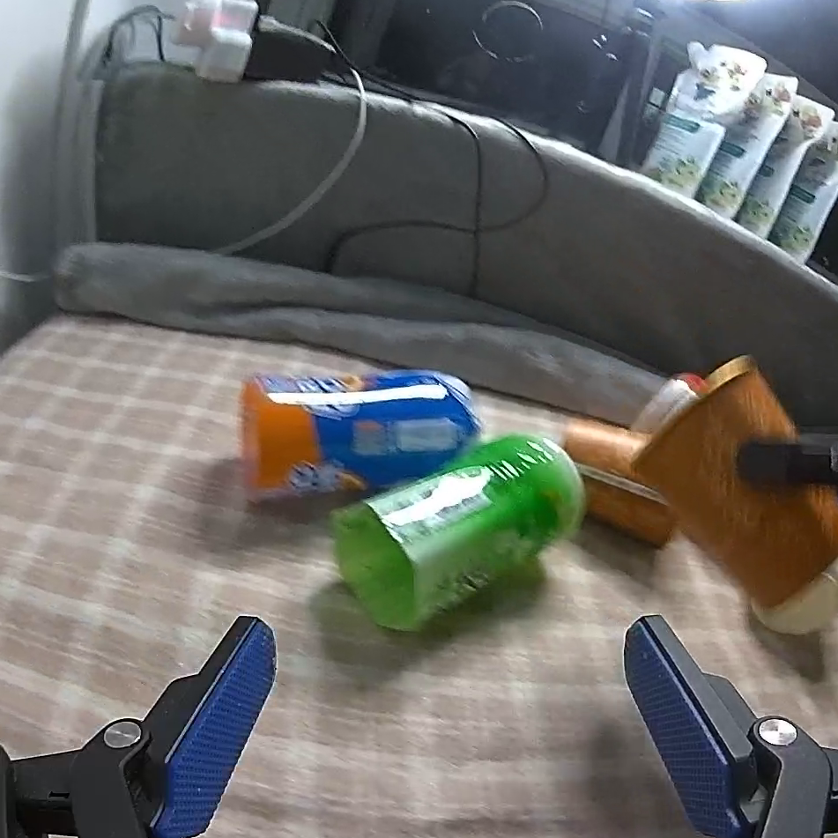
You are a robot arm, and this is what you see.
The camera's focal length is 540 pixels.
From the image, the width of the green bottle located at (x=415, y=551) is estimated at 0.056 m.
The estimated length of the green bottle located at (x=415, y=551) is 0.127 m.
